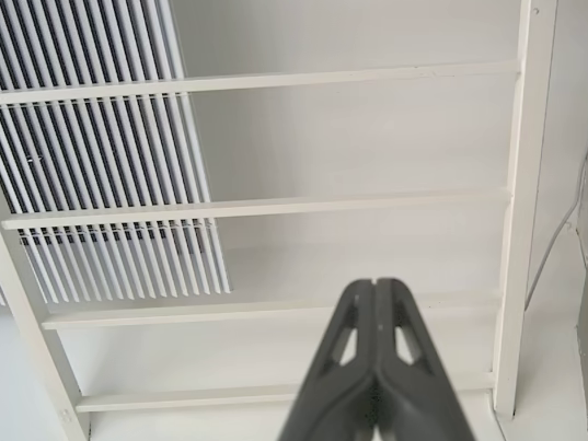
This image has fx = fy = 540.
closer: the surface at <339, 271> or the surface at <84, 104>:
The surface at <84, 104>.
closer: the surface at <421, 278> or the surface at <191, 26>:
The surface at <191, 26>.
camera range to the surface at <573, 327>:
1014 mm.
